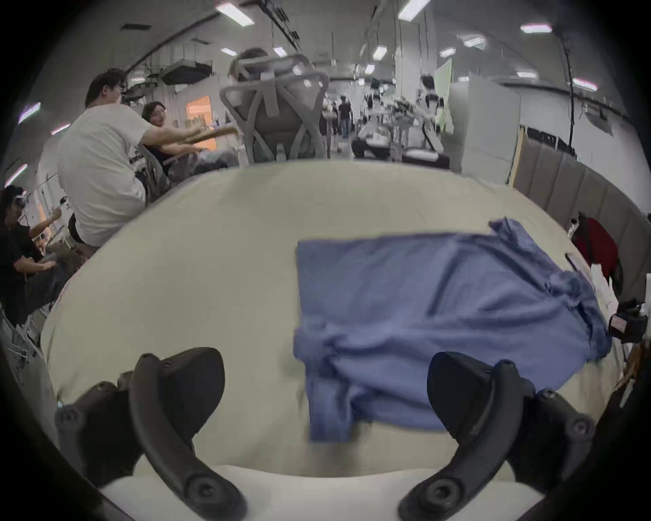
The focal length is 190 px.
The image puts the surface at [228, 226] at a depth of forty centimetres.
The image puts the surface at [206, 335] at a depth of twenty centimetres.
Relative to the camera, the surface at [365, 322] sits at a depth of twenty-one centimetres.
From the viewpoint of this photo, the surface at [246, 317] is twenty-two centimetres away.
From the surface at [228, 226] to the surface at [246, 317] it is twenty-seven centimetres.
